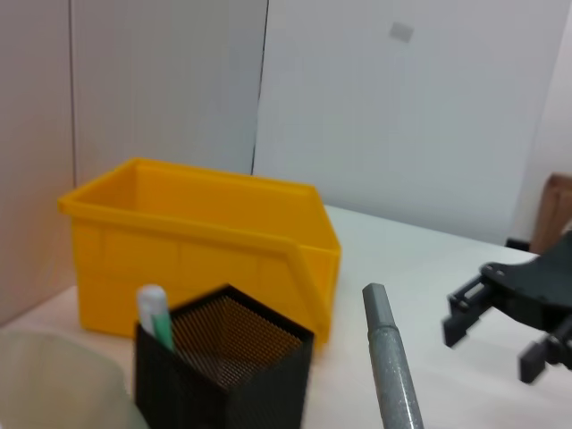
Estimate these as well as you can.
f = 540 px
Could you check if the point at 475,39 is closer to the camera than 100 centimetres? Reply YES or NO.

YES

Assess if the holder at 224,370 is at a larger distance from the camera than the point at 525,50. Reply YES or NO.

NO

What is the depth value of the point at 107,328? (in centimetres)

45.5 centimetres

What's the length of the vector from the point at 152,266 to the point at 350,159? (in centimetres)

45.6 centimetres

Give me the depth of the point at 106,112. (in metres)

0.516 metres

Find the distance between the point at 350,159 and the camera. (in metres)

0.810 metres

